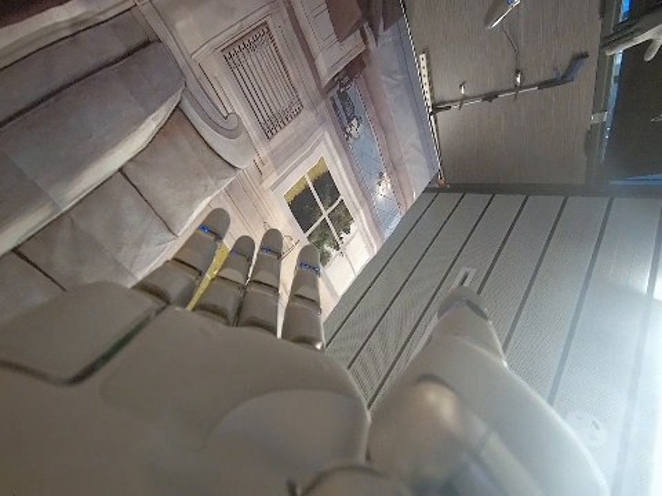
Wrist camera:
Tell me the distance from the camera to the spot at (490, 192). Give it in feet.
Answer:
roughly 7.2 ft
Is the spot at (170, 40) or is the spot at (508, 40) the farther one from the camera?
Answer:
the spot at (508, 40)
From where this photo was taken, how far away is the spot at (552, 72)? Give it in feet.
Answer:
roughly 5.3 ft
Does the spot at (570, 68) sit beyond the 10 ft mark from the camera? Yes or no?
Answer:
no
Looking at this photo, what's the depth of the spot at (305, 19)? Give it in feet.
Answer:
roughly 2.4 ft
